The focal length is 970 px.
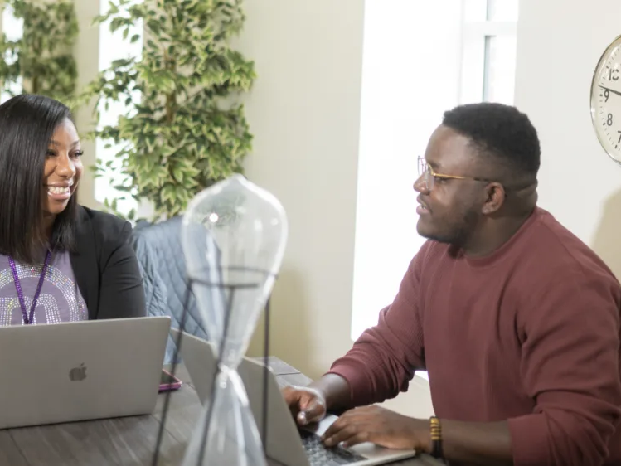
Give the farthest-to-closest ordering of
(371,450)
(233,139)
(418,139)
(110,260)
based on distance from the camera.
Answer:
(233,139) → (418,139) → (110,260) → (371,450)

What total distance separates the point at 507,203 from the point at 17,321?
1176mm

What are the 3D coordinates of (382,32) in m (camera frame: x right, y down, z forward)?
(0.25, -0.70, 3.43)

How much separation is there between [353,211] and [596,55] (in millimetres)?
1236

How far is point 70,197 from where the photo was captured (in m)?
2.39

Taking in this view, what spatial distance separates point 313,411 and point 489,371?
0.35 metres

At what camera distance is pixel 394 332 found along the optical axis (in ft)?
7.06

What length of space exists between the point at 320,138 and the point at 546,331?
209 centimetres

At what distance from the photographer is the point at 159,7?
4208 millimetres

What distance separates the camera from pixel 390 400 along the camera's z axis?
344cm

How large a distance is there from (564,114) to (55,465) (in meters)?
1.62

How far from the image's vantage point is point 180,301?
3237mm

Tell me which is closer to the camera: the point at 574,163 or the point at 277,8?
the point at 574,163

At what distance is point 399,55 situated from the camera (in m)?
3.44

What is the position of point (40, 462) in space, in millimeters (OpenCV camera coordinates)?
(-442, 375, 1585)

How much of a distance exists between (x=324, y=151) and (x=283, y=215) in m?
2.54

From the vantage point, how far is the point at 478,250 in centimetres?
193

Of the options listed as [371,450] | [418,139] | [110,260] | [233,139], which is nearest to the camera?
[371,450]

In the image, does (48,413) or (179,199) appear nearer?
(48,413)

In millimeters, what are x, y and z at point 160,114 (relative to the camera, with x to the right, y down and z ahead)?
(-717, -569, 4644)

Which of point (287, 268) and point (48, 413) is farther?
point (287, 268)

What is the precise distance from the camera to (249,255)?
3.79 ft

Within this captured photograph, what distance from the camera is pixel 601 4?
2.45 meters
